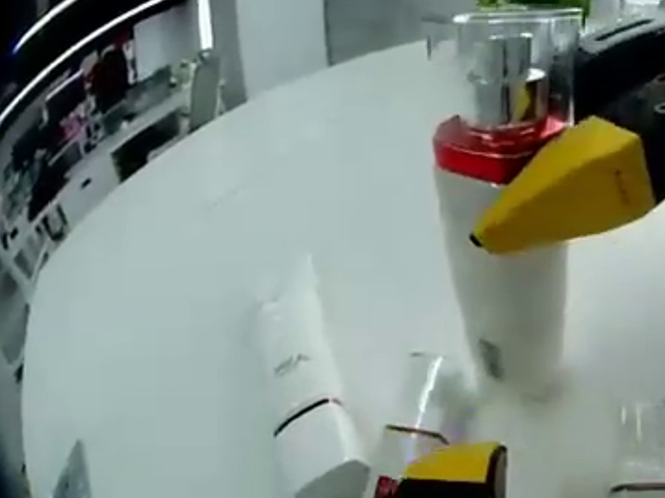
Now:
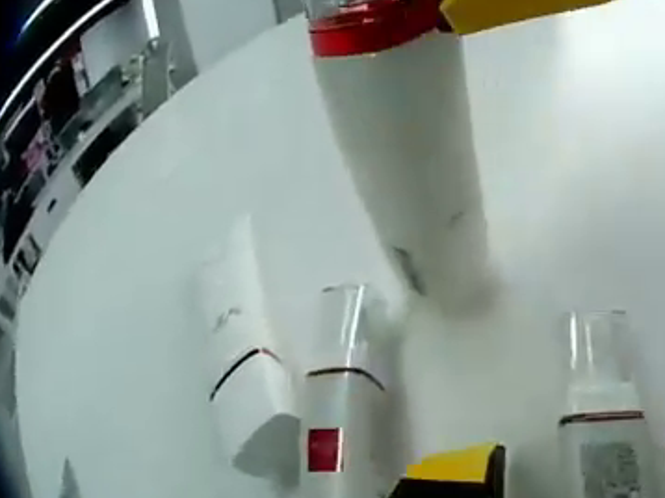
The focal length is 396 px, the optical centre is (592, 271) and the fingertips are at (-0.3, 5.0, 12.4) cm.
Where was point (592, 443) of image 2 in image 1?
out of view
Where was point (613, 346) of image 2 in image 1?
[658, 429]
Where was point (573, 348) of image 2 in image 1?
[624, 429]
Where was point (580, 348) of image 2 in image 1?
[630, 429]
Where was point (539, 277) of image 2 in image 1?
[604, 371]
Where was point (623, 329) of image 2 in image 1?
out of view
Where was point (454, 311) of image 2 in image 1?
[530, 401]
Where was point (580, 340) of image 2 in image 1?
[630, 423]
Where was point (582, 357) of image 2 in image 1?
[632, 437]
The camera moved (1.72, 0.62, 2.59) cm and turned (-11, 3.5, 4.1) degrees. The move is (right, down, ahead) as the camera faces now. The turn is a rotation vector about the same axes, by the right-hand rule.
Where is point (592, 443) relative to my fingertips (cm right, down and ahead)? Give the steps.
Same point in image 1: out of view, so can't triangulate
Depth ≈ 10.8 cm
Right of the camera ≈ 0.0 cm
Down from the camera ≈ 5.0 cm
From the fingertips = (right, down, depth) - fingertips = (0.0, 5.0, 10.8) - (-0.3, 5.0, 12.4) = (0.3, 0.0, -1.6) cm
Would closing now pinch that exact spot? yes
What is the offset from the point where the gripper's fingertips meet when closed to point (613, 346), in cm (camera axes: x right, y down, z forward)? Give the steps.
Same point in image 1: (658, 429)
Lens distortion: too large to triangulate
Depth ≈ 15.1 cm
Right of the camera = (x - centre x) * depth / focal length = (613 - 592) * 15.1 / 396 = 0.8 cm
Down from the camera = (y - centre y) * depth / focal length = (346 - 271) * 15.1 / 396 = 2.9 cm
From the fingertips = (right, down, depth) - fingertips = (0.8, 2.9, 15.1) - (-0.3, 5.0, 12.4) = (1.1, -2.1, 2.7) cm
Would closing now pinch that exact spot? no
